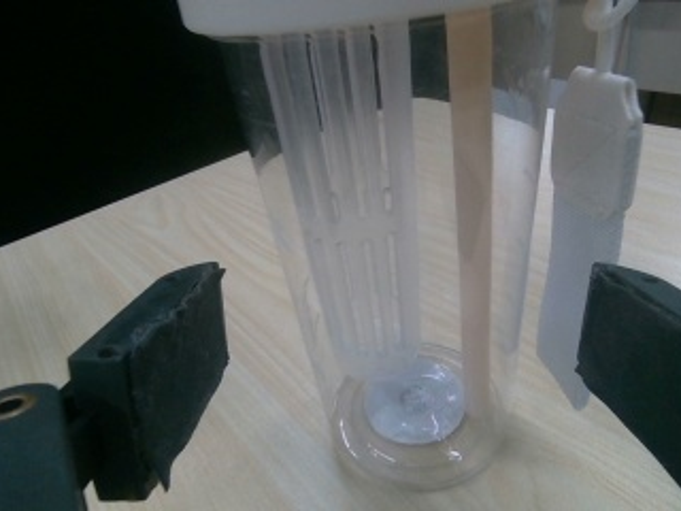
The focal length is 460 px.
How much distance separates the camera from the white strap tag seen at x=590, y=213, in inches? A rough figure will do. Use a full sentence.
The picture puts the white strap tag seen at x=590, y=213 at a depth of 4 inches.
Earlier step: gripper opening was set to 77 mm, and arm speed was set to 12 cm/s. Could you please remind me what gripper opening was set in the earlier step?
77 mm
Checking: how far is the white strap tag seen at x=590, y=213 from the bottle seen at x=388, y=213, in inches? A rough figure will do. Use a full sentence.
Going straight from the white strap tag seen at x=590, y=213 to the bottle seen at x=388, y=213 covers 2 inches.
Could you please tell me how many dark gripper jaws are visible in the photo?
Two
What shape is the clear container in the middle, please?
Cylindrical
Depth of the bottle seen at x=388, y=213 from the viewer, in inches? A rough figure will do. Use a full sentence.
The distance from the camera to the bottle seen at x=388, y=213 is 4 inches.
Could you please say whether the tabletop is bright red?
No
